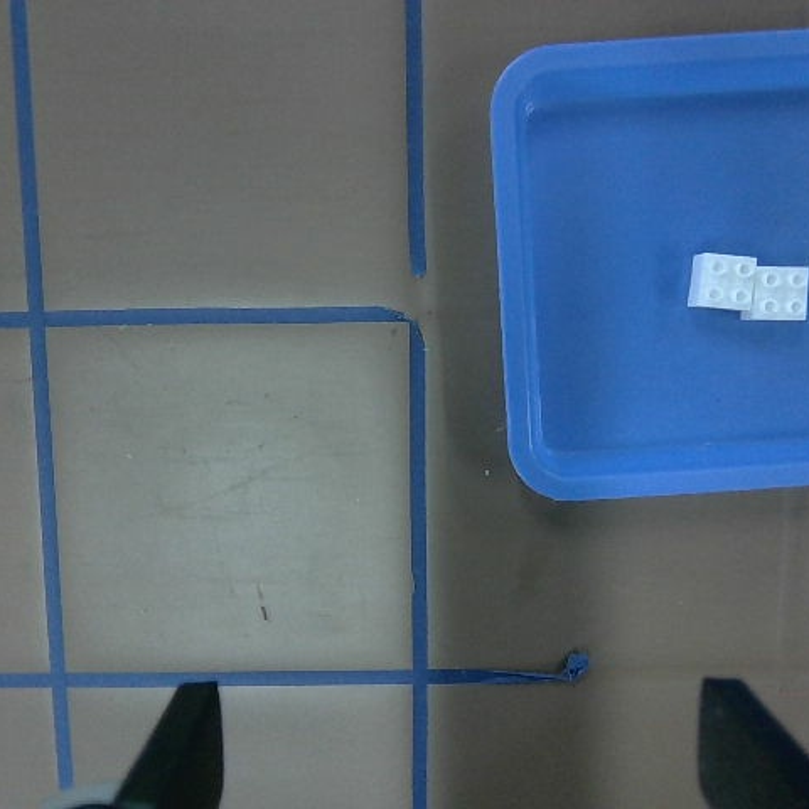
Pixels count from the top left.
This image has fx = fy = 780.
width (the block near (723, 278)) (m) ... 0.036
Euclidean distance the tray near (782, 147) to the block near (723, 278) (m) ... 0.093
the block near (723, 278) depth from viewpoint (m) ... 0.472
